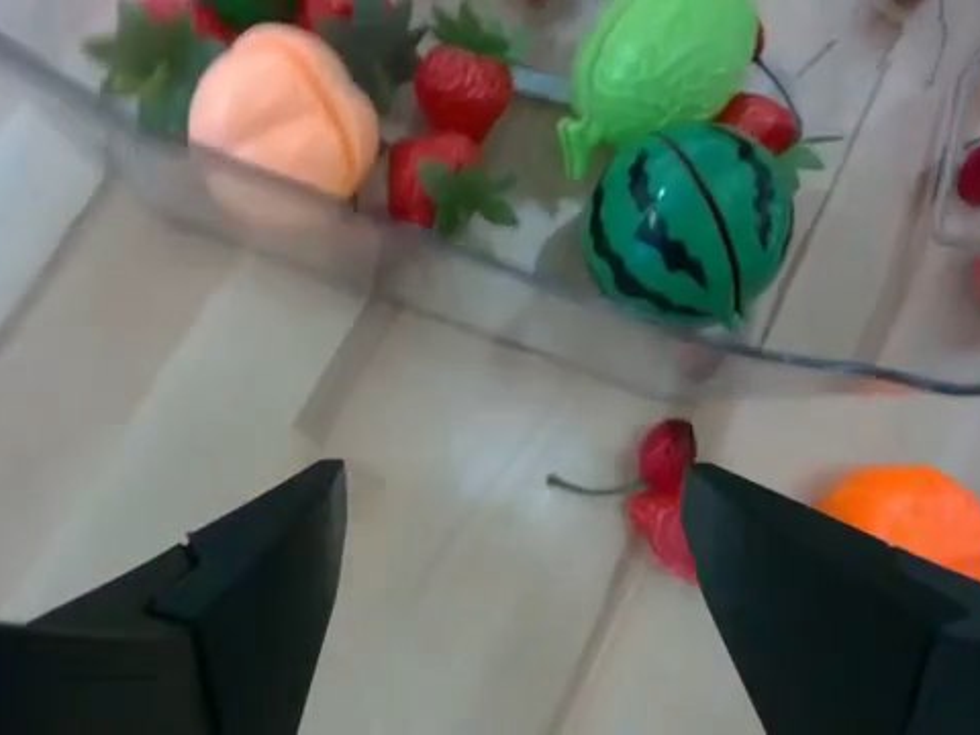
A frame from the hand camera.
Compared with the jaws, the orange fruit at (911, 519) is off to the right.
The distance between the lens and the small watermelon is 0.177 meters.
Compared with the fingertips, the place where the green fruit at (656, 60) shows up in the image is higher.
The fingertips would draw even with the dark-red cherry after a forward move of 0.097 meters.
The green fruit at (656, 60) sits 0.159 meters from the gripper's fingertips.
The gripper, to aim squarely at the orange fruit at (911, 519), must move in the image down.
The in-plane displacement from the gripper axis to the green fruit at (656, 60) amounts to 0.051 meters right and 0.077 meters up.
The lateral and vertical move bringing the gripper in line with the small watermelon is 0.051 meters right and 0.033 meters up.
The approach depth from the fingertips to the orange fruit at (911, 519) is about 0.079 meters.
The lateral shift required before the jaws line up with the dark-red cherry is 0.058 meters right.
